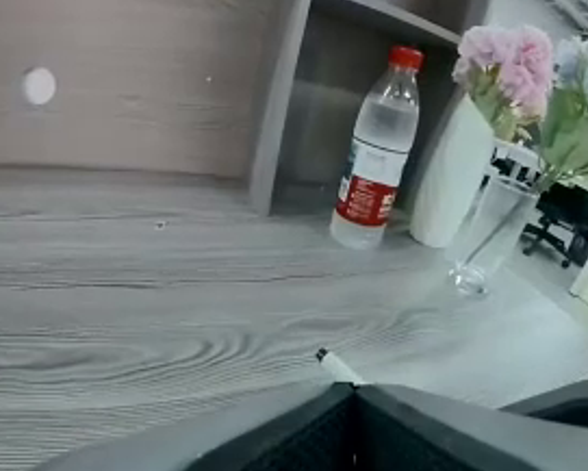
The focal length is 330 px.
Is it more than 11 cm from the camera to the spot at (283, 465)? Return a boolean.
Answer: false
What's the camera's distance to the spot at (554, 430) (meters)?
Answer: 0.055 m
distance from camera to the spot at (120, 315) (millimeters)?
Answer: 234 mm
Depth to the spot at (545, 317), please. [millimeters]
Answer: 307 mm
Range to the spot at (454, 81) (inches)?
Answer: 14.4 in
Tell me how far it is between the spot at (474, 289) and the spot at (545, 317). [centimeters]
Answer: 9.7 cm
